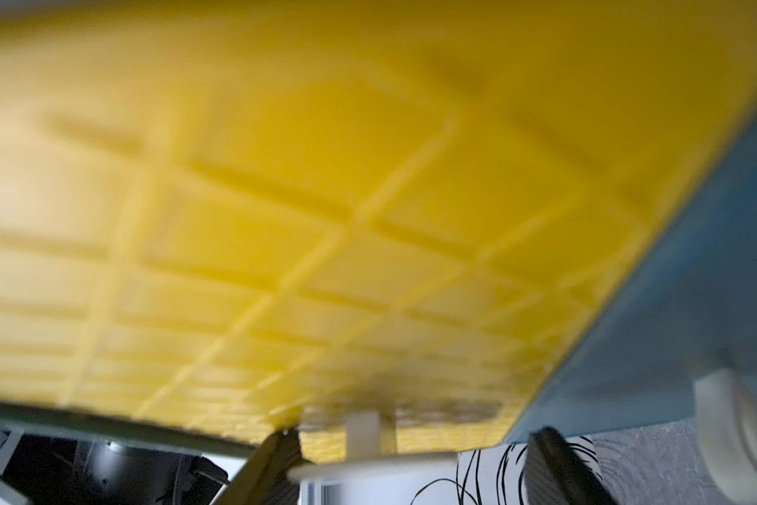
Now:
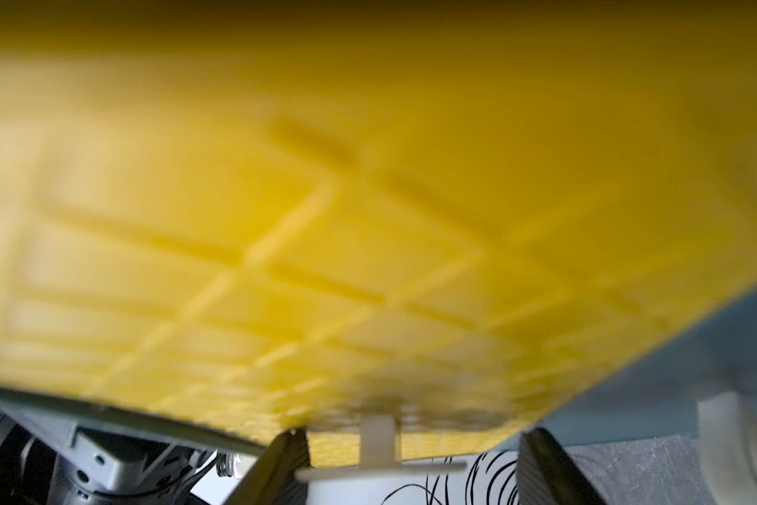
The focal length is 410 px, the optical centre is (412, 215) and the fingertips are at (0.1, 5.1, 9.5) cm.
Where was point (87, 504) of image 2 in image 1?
[112, 451]
